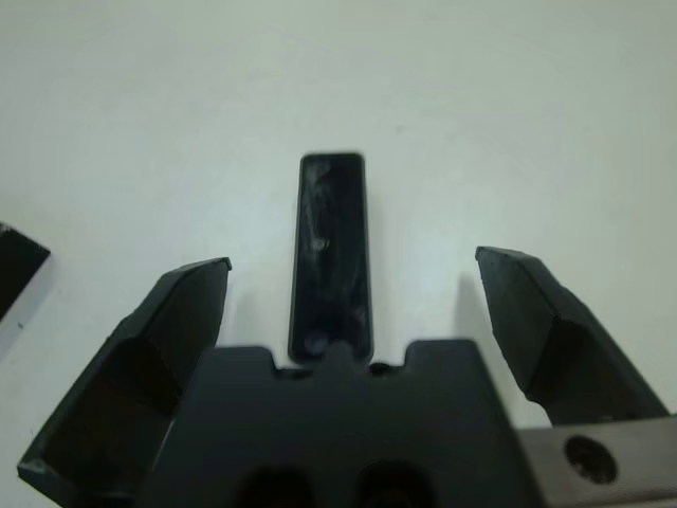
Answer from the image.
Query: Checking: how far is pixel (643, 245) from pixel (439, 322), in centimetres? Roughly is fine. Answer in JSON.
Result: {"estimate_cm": 10}
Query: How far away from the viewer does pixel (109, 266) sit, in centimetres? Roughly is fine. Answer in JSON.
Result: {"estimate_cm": 13}
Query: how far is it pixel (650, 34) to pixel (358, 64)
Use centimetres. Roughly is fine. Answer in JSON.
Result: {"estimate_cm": 21}
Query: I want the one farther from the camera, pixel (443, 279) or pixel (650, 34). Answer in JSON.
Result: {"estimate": "pixel (650, 34)"}
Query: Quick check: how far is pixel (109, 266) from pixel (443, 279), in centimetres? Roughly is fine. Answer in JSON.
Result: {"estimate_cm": 14}
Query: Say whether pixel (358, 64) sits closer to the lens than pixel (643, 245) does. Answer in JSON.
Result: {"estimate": false}
